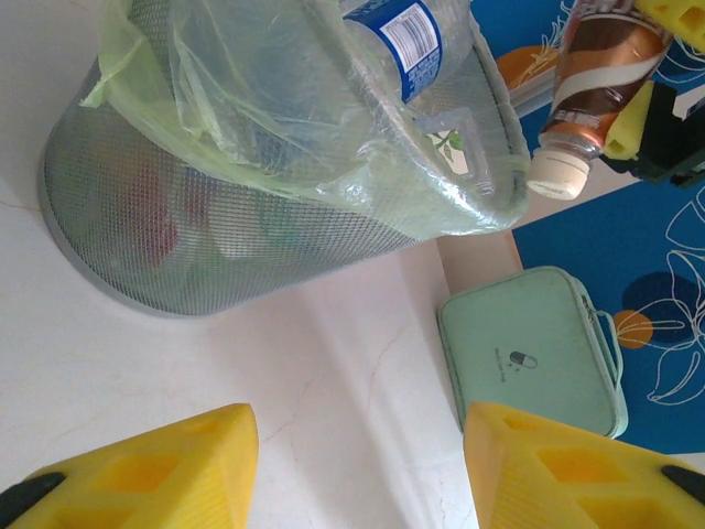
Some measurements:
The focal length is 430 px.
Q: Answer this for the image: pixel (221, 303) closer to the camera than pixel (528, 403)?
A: yes
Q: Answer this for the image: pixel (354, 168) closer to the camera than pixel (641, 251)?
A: yes
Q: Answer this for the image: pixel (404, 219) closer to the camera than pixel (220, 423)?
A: no
